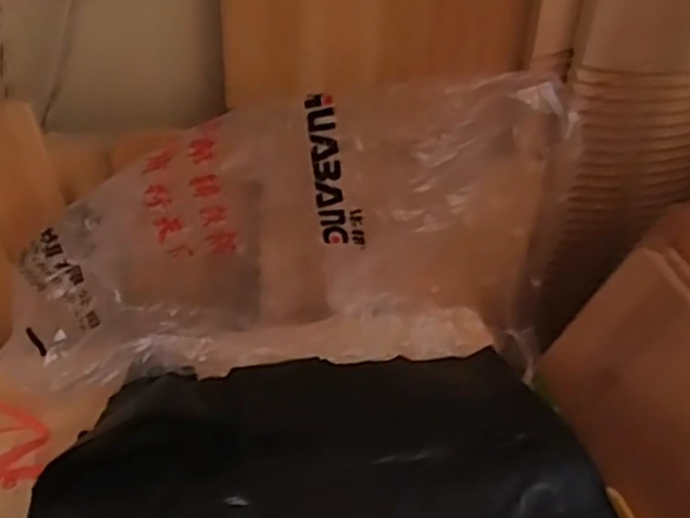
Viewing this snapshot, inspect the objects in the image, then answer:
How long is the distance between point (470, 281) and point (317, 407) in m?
0.224

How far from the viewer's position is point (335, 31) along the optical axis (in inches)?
26.80

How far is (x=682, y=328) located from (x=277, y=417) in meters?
0.315

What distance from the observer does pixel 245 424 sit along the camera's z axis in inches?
19.58

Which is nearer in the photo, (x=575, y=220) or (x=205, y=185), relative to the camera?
(x=205, y=185)

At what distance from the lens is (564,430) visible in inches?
21.34

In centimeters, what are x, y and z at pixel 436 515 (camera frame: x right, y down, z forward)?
(5.7, 15.9, 47.0)

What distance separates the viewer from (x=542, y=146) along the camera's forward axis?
579 mm

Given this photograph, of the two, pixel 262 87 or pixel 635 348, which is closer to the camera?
pixel 635 348

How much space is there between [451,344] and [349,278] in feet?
0.360

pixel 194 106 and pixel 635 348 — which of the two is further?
pixel 194 106

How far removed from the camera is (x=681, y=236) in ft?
2.106

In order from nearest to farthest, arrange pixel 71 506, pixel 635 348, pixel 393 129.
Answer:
pixel 71 506 < pixel 393 129 < pixel 635 348

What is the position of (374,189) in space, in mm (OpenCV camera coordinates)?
(22, -52, 581)

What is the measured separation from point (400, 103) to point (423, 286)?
185 mm

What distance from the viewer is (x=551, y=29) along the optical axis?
0.670m

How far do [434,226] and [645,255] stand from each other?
173mm

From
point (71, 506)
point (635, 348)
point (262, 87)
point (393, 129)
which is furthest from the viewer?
point (262, 87)

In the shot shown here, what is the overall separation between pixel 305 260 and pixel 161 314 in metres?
0.134

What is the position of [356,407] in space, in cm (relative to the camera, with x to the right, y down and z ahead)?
(0.8, 10.4, 53.0)

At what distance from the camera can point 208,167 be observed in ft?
1.902

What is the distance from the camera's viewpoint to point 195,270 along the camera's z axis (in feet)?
2.239

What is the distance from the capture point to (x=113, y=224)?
63.9 centimetres
